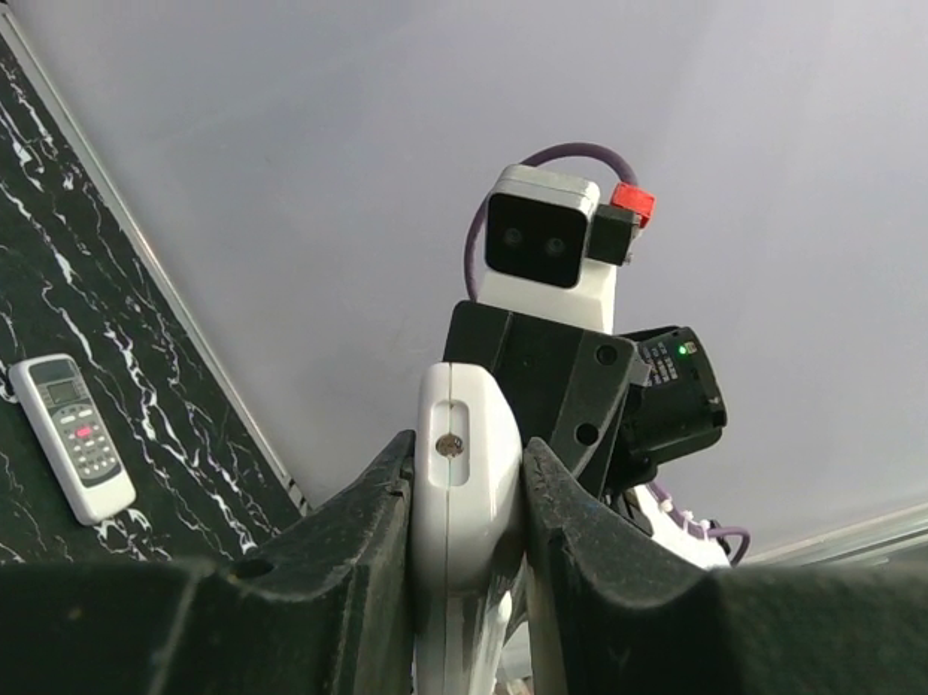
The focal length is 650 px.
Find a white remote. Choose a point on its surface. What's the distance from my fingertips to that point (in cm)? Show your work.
Where the fingertips would meet: at (470, 441), depth ≈ 14.9 cm
White remote: at (51, 388), depth ≈ 48.8 cm
Forward = object depth − fingertip depth = 48.8 − 14.9 = 33.9 cm
Right of the fingertips ≈ -32.5 cm
Down from the fingertips ≈ 0.1 cm
Straight-line distance = √(forward² + right² + down²) = √(33.9² + (-32.5)² + 0.1²) = 47.0 cm
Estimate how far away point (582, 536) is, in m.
0.085
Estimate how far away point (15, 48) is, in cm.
62.6
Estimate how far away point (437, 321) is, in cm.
77.1
